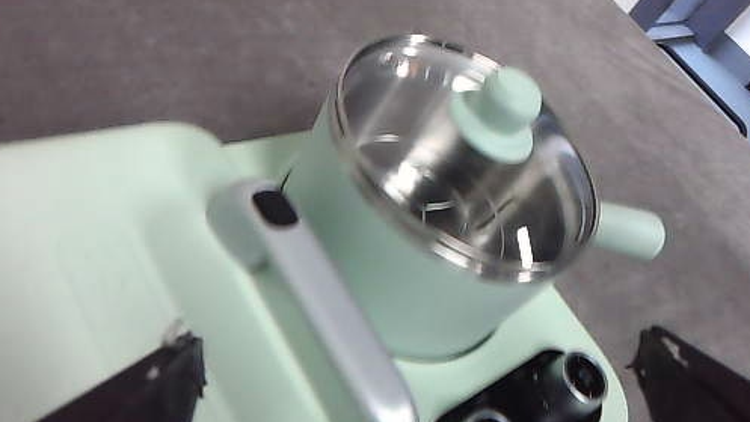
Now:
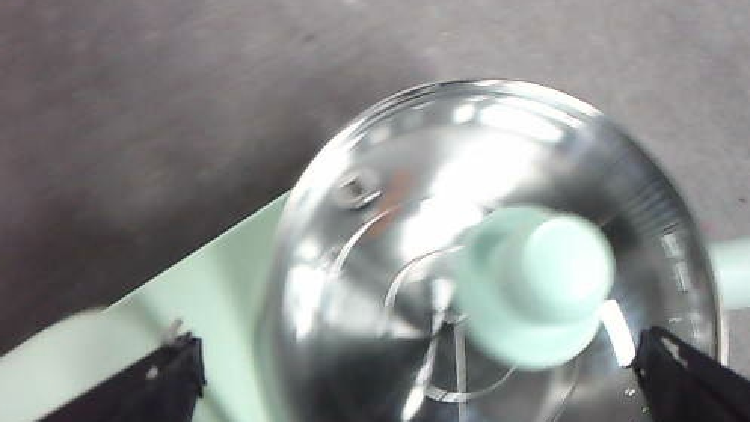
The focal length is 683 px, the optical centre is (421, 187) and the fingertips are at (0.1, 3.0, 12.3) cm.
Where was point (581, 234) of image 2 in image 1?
[524, 78]
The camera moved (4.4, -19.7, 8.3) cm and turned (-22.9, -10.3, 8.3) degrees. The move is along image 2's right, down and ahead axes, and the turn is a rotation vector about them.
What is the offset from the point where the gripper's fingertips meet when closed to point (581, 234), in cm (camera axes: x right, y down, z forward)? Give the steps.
Match in image 1: (524, 78)
Lens distortion: small
Corrected for the turn = (524, 78) rotated by (22.9, 10.3, -8.3) degrees = (642, -282)
Disparity in y = -282 - 234 = -516 px
Pixels from centre = -282 - 187 = -469 px
Depth = (focal length * move down - pixels from centre * move ahead) / disparity = (683 * (-19.7) - (-469) * 8.3) / (-516) = (-13455.1 - (-3892.7)) / (-516) = -9562.4 / (-516) = 18.5 cm
Right of the camera = (x - centre x) * depth / focal length = (581 - 421) * 18.5 / 683 = 4.3 cm
Down from the camera = (y - centre y) * depth / focal length = (234 - 187) * 18.5 / 683 = 1.3 cm
From the fingertips = (right, down, depth) - fingertips = (4.3, 1.3, 18.5) - (0.1, 3.0, 12.3) = (4.2, -1.7, 6.2) cm
Between the fingers? no
